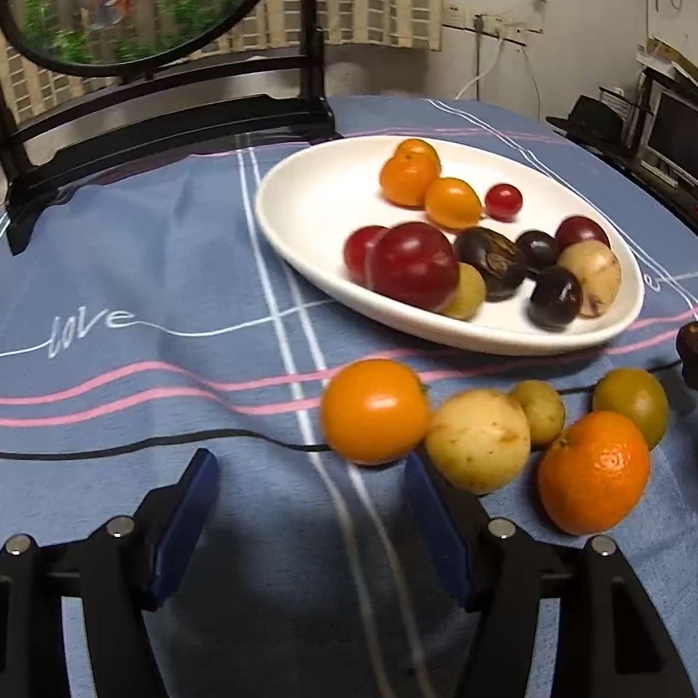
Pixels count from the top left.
Query: Horizontally in the camera view, the space between the orange located at (375,409) and the green-yellow fruit located at (624,393) lies on which side of the orange located at (375,409), right or left?
A: right
B: left
Result: A
Query: Would turning the camera right swing it away from or toward the pale yellow fruit located at (479,443)?
A: away from
B: toward
Result: B
Query: Which side of the green-yellow fruit located at (624,393) would I tap, left or right as seen in the image, to move it farther from the orange located at (375,409)?
A: right
B: left
Result: B
